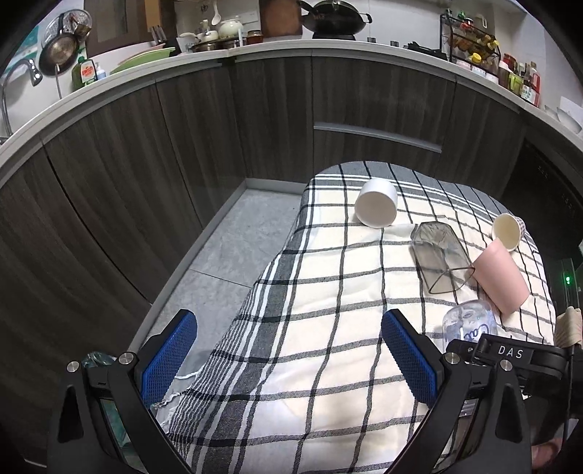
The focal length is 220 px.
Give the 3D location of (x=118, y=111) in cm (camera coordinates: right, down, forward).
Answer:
(-45.5, -36.4, 38.3)

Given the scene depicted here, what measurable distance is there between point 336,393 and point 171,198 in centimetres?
76.6

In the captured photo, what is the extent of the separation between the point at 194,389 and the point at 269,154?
1.080 m

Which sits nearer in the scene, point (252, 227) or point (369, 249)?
point (369, 249)

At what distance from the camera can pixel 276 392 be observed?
0.193m

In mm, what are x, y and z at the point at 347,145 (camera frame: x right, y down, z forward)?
(262, -455, 907)

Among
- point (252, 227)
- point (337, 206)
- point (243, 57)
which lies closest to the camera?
point (337, 206)

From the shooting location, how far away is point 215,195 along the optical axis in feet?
3.191

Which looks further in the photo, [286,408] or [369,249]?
[369,249]

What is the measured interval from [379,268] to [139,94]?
73.8 cm

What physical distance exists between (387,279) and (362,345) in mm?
101

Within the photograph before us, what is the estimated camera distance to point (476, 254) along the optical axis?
29.6cm

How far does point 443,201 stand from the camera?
15.50 inches

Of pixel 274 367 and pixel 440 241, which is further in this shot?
pixel 440 241

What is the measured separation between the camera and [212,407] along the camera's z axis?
174mm

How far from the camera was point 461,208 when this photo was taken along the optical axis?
1.246 ft

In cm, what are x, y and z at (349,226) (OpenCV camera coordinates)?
(9.8, -3.3, 35.2)

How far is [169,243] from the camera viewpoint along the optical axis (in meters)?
0.746

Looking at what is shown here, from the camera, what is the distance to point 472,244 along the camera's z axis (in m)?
0.311

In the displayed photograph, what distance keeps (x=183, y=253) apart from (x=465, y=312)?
910 mm

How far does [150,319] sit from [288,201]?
2.928 feet

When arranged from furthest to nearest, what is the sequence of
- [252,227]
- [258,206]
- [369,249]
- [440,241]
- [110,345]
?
[258,206] → [252,227] → [110,345] → [369,249] → [440,241]

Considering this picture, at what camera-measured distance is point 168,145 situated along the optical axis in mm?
619
